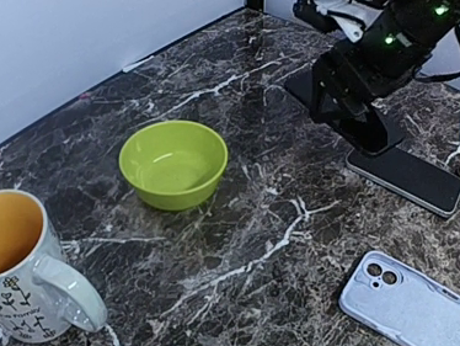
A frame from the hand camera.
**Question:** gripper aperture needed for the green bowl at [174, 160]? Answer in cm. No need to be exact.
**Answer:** 11 cm.

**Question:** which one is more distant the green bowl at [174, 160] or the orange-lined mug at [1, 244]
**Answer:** The green bowl.

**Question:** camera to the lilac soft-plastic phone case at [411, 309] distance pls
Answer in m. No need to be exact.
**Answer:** 0.33 m.

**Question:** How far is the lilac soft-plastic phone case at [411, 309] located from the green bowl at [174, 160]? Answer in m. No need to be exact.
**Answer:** 0.30 m.

